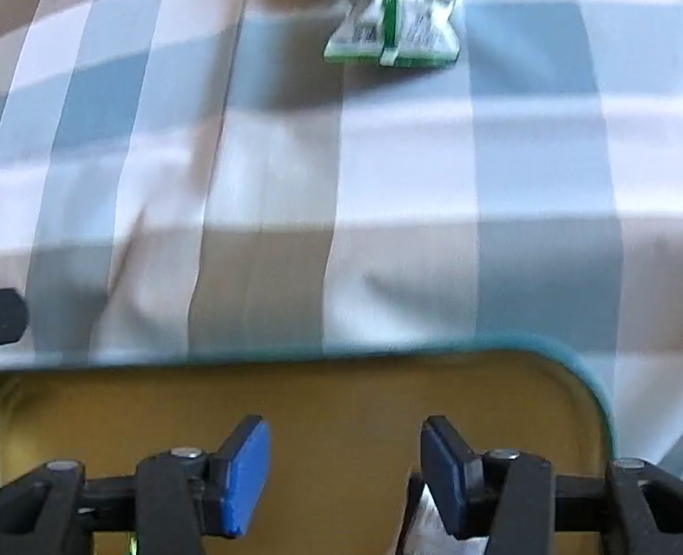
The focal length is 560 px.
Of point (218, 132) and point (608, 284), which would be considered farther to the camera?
point (218, 132)

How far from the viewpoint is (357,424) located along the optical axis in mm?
232

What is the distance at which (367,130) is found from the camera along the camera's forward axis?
27.3 centimetres

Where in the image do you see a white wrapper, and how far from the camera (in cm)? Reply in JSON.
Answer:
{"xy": [430, 552], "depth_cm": 18.8}

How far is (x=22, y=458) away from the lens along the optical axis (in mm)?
270

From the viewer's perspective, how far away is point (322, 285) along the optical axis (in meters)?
0.245

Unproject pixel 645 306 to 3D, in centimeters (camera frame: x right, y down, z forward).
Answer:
(13.2, 1.2, 22.3)

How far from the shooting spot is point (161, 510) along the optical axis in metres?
0.074

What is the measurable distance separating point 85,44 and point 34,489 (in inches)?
13.90

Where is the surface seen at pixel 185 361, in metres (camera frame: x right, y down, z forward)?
(-0.067, 0.036, 0.236)

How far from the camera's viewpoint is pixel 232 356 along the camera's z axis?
23.3 cm

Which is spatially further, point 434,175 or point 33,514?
point 434,175

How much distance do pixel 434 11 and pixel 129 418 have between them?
248mm

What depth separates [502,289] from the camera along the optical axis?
0.235 meters

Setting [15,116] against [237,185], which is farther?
[15,116]

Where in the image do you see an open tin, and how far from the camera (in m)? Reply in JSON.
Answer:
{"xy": [331, 399], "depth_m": 0.237}

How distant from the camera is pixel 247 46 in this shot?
0.300 meters

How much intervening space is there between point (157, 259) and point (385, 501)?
15.6 centimetres

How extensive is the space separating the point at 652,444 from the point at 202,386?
7.94 inches
